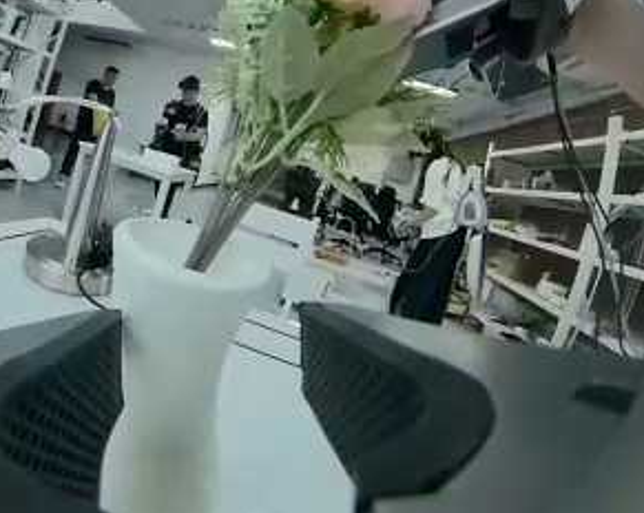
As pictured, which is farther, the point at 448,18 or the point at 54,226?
the point at 54,226

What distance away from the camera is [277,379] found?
0.427 m

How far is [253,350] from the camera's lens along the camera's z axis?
0.461 m

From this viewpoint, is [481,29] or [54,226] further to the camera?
[54,226]

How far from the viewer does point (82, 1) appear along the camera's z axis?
3.048 m

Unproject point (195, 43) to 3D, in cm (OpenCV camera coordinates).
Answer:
(-162.4, -291.3, 373.6)

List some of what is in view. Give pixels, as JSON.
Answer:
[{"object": "vase", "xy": [171, 412]}]

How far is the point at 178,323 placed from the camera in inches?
4.00

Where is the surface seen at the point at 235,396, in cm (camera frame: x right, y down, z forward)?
(-8.4, 15.5, 36.6)

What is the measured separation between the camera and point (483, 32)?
0.173 meters

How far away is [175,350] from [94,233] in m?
0.403

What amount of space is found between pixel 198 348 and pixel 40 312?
333 millimetres

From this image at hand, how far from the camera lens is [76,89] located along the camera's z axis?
373.4cm

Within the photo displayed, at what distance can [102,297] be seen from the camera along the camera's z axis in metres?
0.405

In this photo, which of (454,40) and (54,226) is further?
(54,226)

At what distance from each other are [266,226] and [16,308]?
3.649 ft

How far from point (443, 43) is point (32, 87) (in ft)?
12.742

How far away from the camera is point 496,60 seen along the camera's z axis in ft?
0.655
